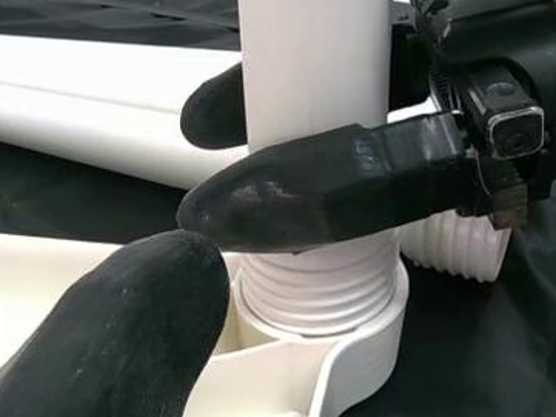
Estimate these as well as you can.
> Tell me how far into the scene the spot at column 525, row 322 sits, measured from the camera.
~0.216 m
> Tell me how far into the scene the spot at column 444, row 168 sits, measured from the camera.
~0.142 m
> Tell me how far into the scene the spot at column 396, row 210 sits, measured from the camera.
~0.146 m
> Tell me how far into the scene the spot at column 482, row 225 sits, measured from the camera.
~0.224 m
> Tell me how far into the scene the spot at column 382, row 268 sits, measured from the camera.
~0.185 m
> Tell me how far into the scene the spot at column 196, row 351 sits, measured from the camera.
~0.090 m
